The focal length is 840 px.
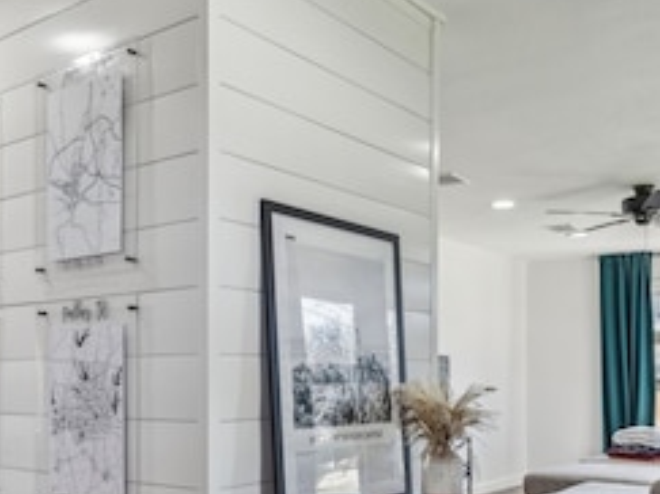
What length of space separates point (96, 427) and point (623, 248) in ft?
22.9

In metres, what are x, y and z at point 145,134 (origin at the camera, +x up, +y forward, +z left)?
(0.29, 2.34, 0.50)

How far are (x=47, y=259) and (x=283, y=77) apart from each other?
2.93ft

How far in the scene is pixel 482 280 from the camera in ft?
27.7

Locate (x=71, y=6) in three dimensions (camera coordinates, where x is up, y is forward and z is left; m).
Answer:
(0.69, 2.60, 0.76)

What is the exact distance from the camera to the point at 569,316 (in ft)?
29.1

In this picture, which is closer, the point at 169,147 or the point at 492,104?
the point at 169,147

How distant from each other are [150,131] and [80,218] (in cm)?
35

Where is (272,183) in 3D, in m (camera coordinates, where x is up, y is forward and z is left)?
(0.16, 2.35, 0.16)

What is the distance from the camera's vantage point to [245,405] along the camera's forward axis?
2180 mm

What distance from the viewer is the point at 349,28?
272 cm

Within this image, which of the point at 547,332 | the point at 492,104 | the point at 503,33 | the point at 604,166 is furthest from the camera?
the point at 547,332

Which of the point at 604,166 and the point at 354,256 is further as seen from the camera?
the point at 604,166

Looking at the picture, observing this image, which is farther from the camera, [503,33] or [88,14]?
[503,33]

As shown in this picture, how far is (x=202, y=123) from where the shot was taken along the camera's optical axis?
7.18 feet

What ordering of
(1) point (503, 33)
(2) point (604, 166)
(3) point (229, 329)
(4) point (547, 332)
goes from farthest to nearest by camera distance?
(4) point (547, 332)
(2) point (604, 166)
(1) point (503, 33)
(3) point (229, 329)

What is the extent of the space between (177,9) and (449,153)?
2.86 m

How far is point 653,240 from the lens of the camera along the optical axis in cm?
789

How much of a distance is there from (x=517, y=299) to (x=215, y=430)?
7396mm

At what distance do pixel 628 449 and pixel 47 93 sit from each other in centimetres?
554

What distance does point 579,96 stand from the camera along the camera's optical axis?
13.1 feet

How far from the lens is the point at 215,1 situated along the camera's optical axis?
7.32 ft

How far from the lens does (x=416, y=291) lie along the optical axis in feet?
9.56
